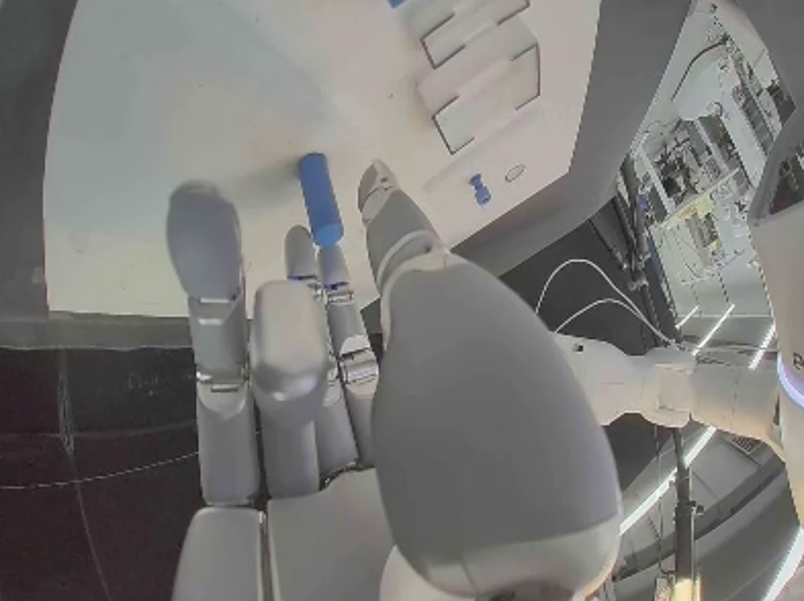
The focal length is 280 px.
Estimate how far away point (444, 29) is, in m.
0.101
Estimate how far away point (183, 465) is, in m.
0.527
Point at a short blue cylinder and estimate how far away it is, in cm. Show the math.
Pixel: (318, 195)
Edge pixels: (309, 154), (331, 245)
Size in the image = √((331 - 309)² + (245 - 154)²) = 94 px
True size ≈ 4.7 cm
Distance from the camera = focal length · true size / size in the image = 280 · 4.7 / 94 = 14.0 cm
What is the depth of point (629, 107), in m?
0.234
